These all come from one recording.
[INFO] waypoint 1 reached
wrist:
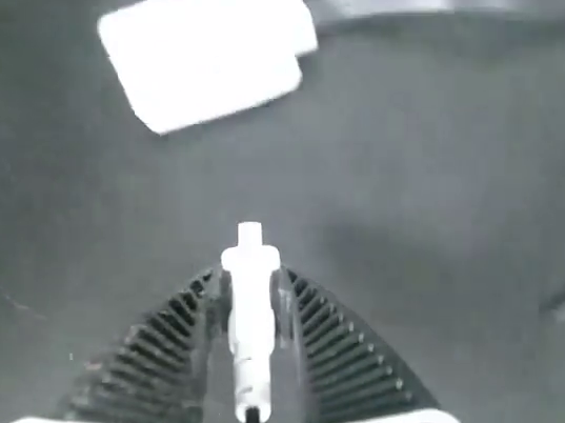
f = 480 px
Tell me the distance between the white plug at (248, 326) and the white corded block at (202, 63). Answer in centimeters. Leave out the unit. 7.7
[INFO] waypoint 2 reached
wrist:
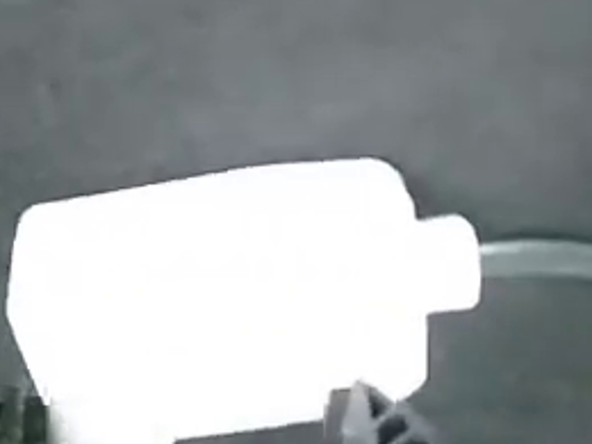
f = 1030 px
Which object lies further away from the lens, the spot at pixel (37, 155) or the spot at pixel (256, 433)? spot at pixel (256, 433)
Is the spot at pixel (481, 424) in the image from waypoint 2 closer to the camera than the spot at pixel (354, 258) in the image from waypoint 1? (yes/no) Yes
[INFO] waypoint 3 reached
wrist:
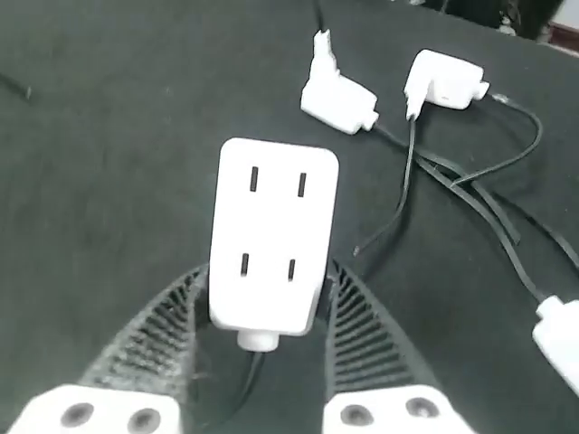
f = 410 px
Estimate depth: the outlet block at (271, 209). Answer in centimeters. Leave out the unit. 10.7
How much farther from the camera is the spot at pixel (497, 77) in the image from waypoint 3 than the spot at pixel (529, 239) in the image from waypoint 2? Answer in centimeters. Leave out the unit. 19.1
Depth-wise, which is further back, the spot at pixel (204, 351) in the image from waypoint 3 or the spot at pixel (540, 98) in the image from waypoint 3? spot at pixel (540, 98) in the image from waypoint 3
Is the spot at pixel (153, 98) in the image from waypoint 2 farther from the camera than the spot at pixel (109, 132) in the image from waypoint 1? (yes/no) No
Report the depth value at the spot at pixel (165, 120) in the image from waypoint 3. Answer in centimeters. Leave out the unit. 31.4
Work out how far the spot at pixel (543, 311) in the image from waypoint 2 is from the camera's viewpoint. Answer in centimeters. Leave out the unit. 14.9
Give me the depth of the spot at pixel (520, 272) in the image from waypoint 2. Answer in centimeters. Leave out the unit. 14.5
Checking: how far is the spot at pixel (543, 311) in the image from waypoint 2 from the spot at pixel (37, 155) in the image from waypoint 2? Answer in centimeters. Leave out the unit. 7.2
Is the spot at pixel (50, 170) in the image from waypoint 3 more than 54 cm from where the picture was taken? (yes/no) No
